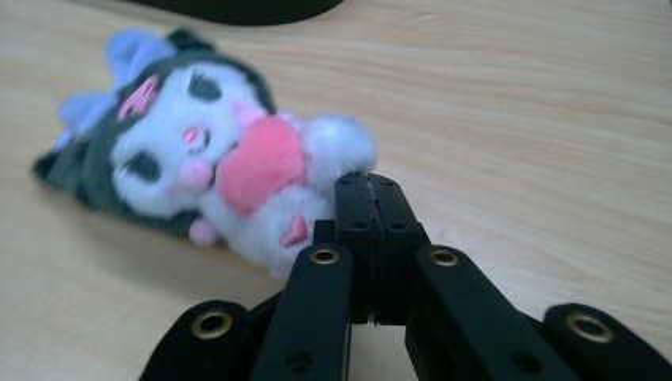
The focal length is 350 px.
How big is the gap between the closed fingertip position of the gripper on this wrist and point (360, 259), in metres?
0.036

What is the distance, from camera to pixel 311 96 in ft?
0.597

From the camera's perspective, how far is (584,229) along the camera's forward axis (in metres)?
0.148

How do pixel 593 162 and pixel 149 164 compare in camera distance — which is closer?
pixel 149 164

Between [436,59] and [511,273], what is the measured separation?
5.17 inches

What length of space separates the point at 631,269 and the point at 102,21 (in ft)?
0.992

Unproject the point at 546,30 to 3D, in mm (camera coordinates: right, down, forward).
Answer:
(140, -106, 228)

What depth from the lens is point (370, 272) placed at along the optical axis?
0.259 feet

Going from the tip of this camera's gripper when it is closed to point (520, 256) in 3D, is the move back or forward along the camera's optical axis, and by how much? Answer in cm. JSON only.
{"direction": "forward", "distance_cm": 2.7}

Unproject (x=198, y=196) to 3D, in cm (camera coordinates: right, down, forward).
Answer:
(-4.1, 0.2, 10.5)

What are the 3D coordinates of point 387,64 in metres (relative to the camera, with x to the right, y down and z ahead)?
(0.030, -0.073, 0.200)

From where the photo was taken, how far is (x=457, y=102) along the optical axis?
18.6cm

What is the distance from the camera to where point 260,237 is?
9.5 cm

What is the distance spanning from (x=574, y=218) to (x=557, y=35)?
5.66 inches

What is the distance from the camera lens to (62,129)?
0.161 m

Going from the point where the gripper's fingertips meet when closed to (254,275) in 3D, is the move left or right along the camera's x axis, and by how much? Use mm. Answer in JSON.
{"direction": "left", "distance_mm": 39}

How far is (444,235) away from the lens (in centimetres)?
14.2

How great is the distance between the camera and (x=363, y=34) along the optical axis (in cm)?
21.4

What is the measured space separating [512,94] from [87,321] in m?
0.222

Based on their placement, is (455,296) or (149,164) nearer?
(455,296)

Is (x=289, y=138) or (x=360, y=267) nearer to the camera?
(x=360, y=267)

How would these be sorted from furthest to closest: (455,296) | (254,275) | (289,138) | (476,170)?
(476,170) → (254,275) → (289,138) → (455,296)

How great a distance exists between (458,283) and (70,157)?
0.483 feet

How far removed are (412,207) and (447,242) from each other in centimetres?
2.0

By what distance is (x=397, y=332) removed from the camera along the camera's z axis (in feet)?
0.397

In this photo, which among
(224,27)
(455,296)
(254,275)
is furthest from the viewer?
(224,27)

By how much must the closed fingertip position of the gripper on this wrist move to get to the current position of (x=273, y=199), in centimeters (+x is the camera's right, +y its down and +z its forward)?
(-2.7, -0.4, -0.9)
